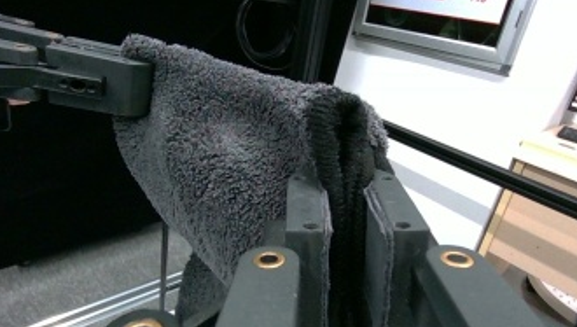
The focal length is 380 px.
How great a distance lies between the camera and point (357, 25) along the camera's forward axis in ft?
4.933

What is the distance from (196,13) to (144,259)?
0.963 meters

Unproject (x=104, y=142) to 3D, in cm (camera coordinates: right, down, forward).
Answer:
(-60.7, -6.8, 128.5)

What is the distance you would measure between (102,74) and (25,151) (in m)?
1.210

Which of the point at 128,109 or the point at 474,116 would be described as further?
the point at 474,116

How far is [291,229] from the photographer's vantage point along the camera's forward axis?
7.8cm

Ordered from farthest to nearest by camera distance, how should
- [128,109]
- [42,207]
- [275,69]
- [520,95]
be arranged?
[275,69], [42,207], [520,95], [128,109]

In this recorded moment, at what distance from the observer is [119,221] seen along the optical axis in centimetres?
144.6

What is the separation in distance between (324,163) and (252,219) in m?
0.042

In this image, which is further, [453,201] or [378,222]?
[453,201]

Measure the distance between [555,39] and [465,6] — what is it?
11.19 inches

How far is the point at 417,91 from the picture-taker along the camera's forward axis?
137.4cm

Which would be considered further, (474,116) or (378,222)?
(474,116)

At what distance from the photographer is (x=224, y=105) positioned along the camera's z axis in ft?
0.510

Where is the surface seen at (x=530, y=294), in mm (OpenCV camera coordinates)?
(1059, 574, 1584)

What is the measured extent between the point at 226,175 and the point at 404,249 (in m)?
0.077

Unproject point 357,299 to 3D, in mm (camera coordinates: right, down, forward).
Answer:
(17, 34, 93)

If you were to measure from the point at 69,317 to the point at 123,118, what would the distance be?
1.356 metres

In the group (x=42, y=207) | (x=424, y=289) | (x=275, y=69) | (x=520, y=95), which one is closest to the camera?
(x=424, y=289)

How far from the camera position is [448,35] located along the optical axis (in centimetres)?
125.3

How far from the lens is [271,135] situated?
0.131 meters

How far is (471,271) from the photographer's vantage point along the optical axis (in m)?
0.065

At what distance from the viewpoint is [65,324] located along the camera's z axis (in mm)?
1233
